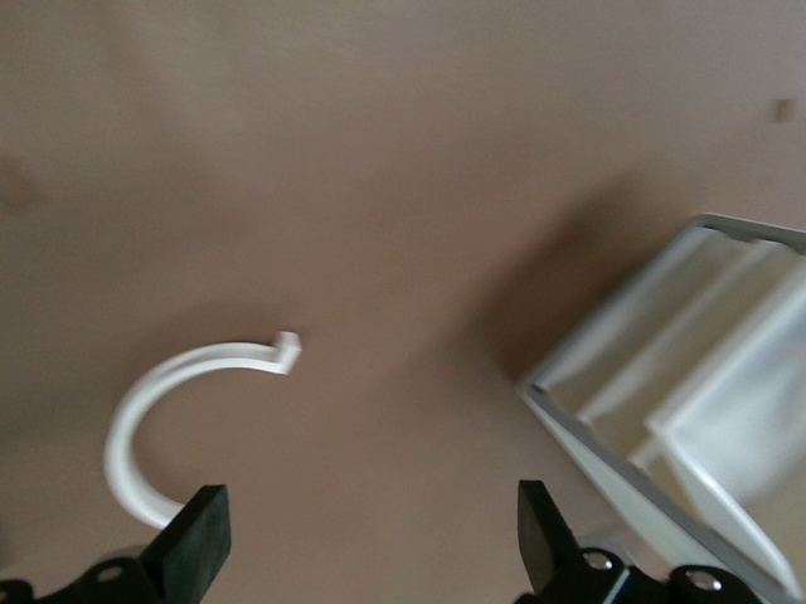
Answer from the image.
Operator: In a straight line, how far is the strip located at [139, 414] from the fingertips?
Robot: 26.1 cm.
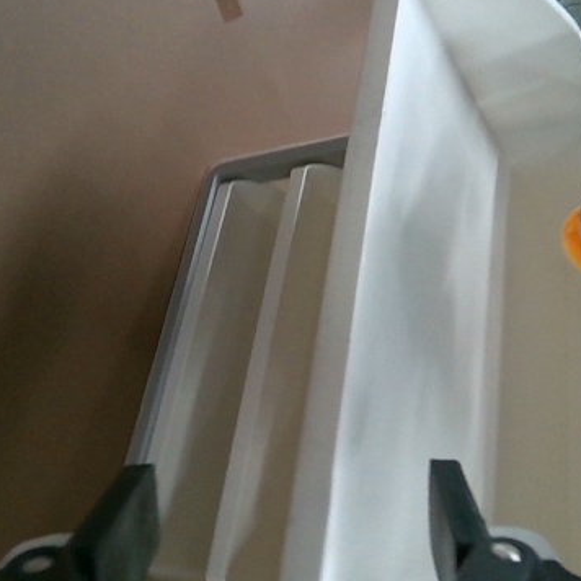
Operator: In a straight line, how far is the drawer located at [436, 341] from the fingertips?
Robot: 10.8 cm.
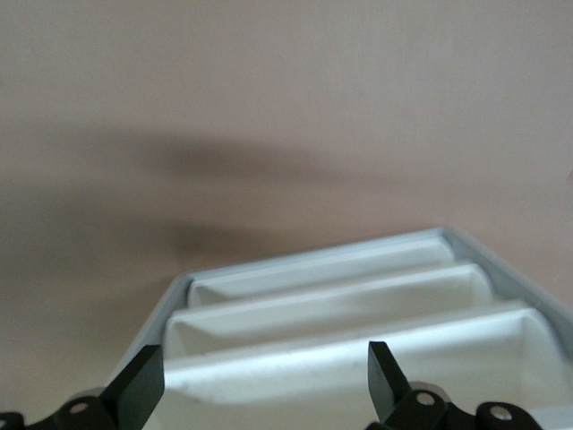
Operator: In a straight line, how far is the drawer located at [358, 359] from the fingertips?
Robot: 7.7 cm.
